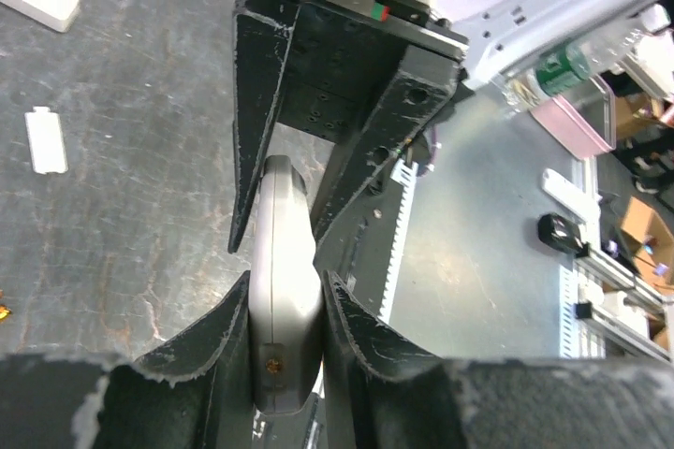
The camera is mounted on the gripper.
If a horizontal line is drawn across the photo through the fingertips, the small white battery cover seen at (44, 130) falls above it.
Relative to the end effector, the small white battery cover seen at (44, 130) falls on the left.
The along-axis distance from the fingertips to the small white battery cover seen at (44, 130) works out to 20.7 centimetres.
